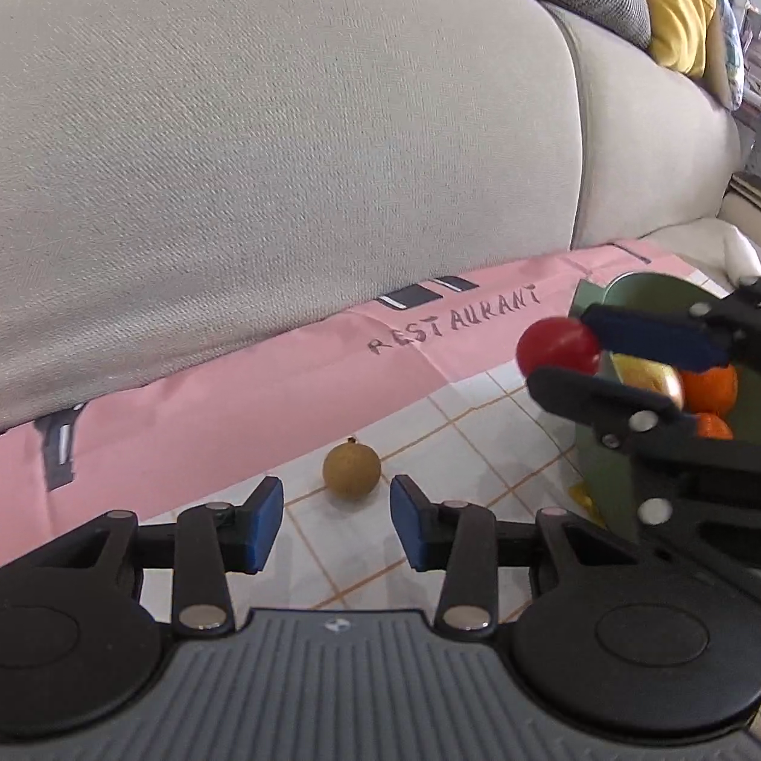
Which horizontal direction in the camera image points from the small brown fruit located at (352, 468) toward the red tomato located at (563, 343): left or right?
right
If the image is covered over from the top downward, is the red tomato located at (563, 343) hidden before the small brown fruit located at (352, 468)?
yes
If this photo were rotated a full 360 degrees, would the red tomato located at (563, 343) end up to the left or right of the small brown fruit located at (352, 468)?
right
